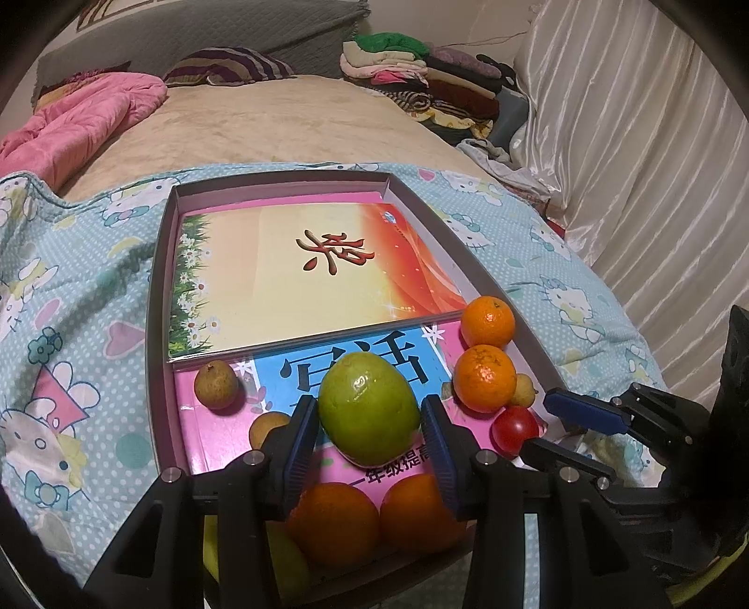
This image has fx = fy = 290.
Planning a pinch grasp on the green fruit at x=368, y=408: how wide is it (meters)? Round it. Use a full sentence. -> The green fruit at x=368, y=408 measures 0.04 m across.
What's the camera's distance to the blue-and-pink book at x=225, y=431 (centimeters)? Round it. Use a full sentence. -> The blue-and-pink book at x=225, y=431 is at a depth of 12 cm.
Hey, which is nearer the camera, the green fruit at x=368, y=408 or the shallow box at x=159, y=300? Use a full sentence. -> In the depth comparison of the green fruit at x=368, y=408 and the shallow box at x=159, y=300, the closer one is the green fruit.
